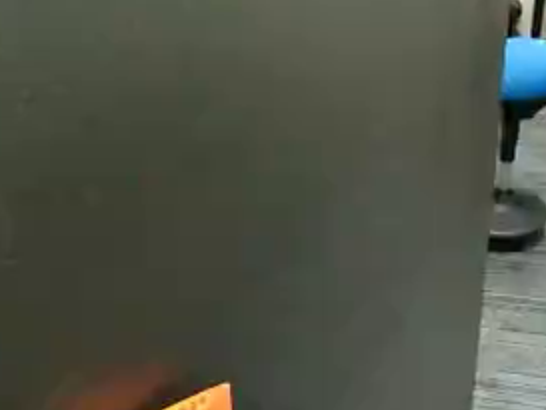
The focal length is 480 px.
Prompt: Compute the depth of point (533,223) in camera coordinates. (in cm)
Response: 143.2 cm.

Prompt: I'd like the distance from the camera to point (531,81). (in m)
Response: 1.192 m.

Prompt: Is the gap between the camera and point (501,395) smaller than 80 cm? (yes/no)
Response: No.

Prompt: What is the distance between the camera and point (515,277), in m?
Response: 1.366 m.

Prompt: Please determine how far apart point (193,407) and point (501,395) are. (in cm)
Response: 111.5 cm.

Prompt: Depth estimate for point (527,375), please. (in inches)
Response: 42.0 in.

